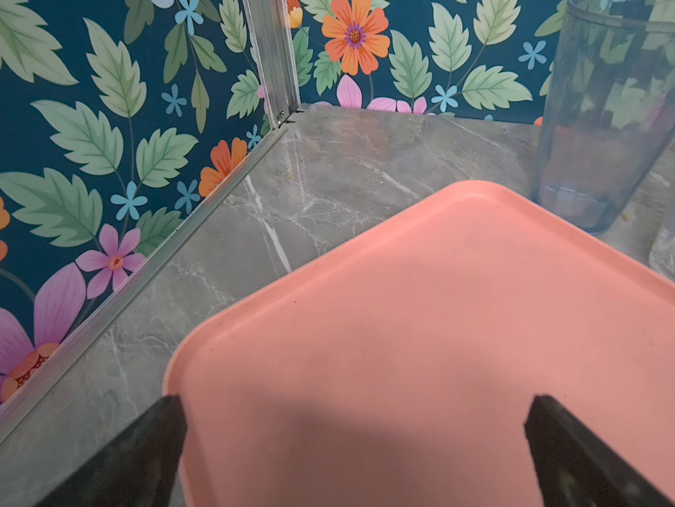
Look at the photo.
<question>How far must the fingertips go to be at the salmon-pink tray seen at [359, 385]? Answer in meters. Tell me briefly.</question>
<answer>0.105 meters away.</answer>
